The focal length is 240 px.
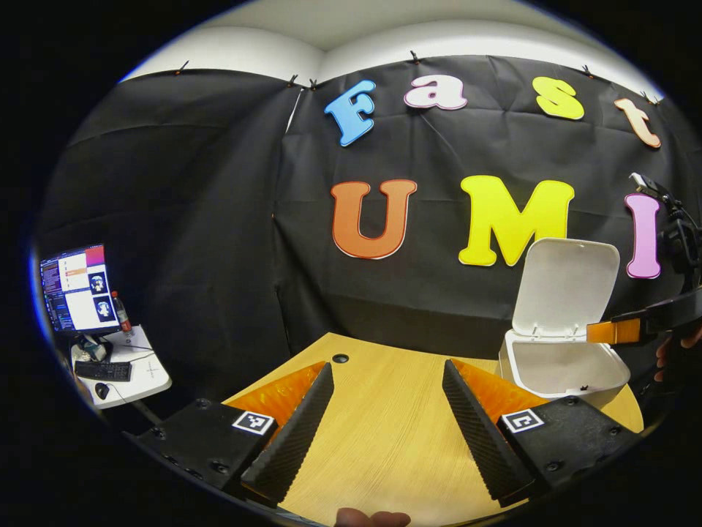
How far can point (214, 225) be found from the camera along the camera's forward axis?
0.680 metres

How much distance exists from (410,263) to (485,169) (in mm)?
393

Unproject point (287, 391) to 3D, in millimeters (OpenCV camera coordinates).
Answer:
(-36, 74, 101)

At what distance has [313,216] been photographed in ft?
2.620

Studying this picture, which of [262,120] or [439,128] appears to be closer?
[439,128]

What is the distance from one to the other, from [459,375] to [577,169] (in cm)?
75.8

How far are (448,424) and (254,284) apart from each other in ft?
2.548

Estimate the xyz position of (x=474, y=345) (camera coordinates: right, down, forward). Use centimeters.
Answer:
(38.4, 29.9, 62.6)

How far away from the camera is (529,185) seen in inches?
18.96

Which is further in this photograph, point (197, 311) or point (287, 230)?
point (287, 230)

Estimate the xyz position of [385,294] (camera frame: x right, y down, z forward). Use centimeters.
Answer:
(11.0, 11.3, 73.6)

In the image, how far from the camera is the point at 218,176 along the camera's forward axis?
0.659 meters

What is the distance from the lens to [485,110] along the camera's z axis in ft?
1.588

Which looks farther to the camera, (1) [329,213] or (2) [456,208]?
(1) [329,213]

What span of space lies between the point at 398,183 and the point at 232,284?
0.663 metres

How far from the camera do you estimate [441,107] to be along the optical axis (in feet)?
1.787

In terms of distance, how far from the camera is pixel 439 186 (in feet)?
1.990

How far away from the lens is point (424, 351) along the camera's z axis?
709mm

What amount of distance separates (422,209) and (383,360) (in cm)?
53.1

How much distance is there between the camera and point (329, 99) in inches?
28.01

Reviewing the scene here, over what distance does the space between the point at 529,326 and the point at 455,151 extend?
22.26 inches
